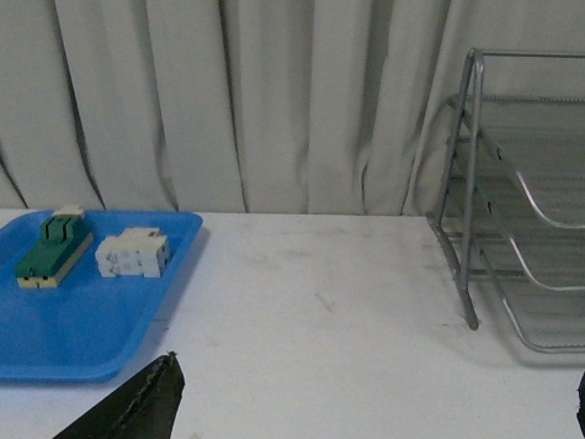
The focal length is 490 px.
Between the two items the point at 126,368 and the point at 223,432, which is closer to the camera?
the point at 223,432

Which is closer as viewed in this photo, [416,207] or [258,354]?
[258,354]

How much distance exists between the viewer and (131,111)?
2.242 ft

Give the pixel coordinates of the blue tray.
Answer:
[47, 324]

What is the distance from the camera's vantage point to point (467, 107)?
62.7cm

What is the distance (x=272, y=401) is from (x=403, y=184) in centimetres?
40.1

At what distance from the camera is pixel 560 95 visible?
623mm

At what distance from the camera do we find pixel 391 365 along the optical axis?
1.511ft

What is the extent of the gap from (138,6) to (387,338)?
0.485 meters

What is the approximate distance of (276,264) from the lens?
634mm

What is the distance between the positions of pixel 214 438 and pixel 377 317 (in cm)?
22.0

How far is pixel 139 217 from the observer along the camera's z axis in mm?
716

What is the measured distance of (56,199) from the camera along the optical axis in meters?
0.778

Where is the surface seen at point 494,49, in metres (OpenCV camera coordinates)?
(0.231, -0.193, 0.560)

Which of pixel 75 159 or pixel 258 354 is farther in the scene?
pixel 75 159

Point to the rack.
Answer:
(575, 237)

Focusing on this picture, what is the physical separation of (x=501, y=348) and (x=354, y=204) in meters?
0.329

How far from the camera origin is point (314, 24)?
0.606 meters

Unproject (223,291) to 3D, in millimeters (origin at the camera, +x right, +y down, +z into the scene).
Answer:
(-80, 85, 582)
